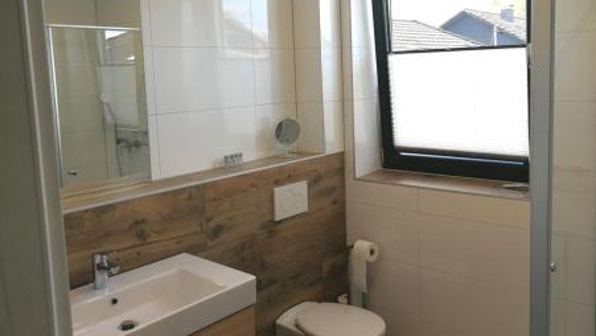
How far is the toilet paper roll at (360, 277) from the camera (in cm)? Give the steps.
Edge pixels: (366, 240), (353, 305)
True size ≈ 36.0 cm
Size in the image = √((366 − 353)² + (305 − 240)²) = 66 px
Focal length ≈ 500 px
Depth = focal length × true size ÷ size in the image = 500 × 36.0 ÷ 66 = 272.7 cm
